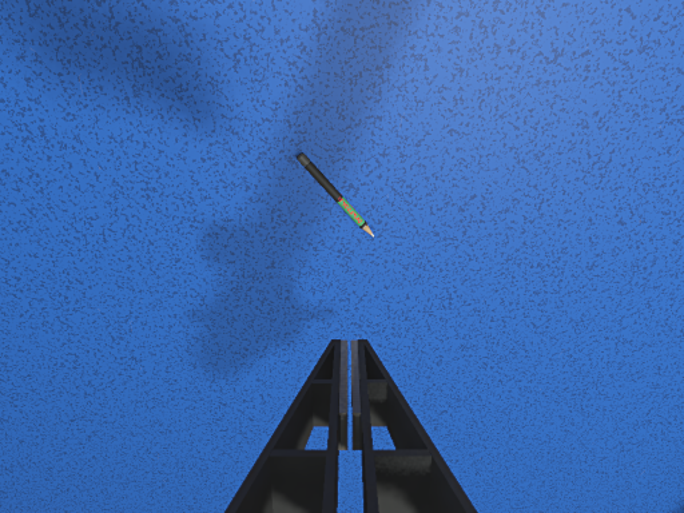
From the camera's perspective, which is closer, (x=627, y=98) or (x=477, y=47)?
(x=477, y=47)

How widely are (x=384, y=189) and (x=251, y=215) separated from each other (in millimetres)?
109

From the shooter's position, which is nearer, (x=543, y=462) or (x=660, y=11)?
(x=660, y=11)

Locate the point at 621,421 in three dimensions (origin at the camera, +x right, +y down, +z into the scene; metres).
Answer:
(0.348, 0.205, 0.513)

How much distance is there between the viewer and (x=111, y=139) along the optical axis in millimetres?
298

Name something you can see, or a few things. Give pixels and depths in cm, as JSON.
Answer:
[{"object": "pen", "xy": [333, 191], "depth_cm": 32.0}]

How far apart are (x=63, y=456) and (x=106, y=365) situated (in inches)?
7.41

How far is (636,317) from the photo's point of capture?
0.416 metres

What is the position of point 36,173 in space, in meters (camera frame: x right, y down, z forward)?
(-0.229, -0.063, 0.310)

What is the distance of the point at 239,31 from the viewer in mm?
264

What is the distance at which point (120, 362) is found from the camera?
424 mm

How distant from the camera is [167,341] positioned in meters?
0.410

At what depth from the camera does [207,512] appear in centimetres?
59.9

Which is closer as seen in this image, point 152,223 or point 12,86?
point 12,86

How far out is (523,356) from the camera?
44.1 cm

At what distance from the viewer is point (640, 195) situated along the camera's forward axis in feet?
1.114

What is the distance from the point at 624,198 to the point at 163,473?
60.5 centimetres

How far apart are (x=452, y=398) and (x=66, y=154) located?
44.2cm
